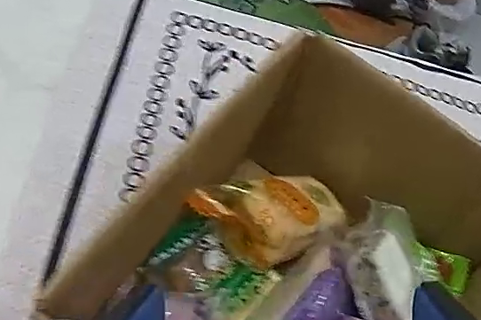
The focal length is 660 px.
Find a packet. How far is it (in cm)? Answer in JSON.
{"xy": [269, 221], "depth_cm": 29.3}
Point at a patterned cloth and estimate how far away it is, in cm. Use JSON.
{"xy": [190, 57], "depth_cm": 43.0}
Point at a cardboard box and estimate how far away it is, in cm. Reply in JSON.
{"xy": [319, 113], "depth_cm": 34.7}
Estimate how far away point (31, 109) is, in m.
0.360
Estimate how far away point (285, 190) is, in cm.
32.1
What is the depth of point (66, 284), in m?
0.196
